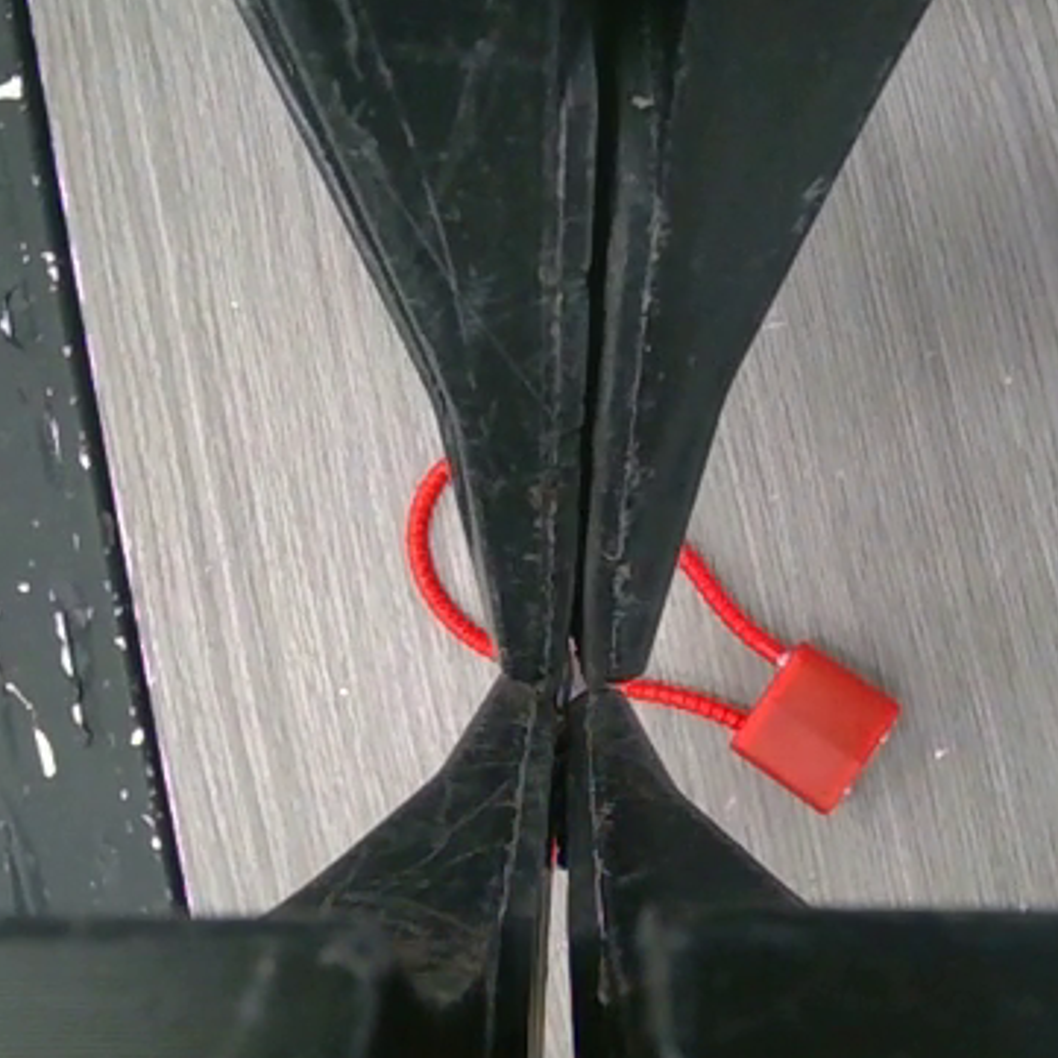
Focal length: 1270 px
**Question:** Determine whether the red lock seen at <816, 725> is narrower than 1 cm.
**Answer:** No.

**Question:** How far back from the lens is the red lock seen at <816, 725>? I need it in centimeters.
**Answer:** 31.8 cm.

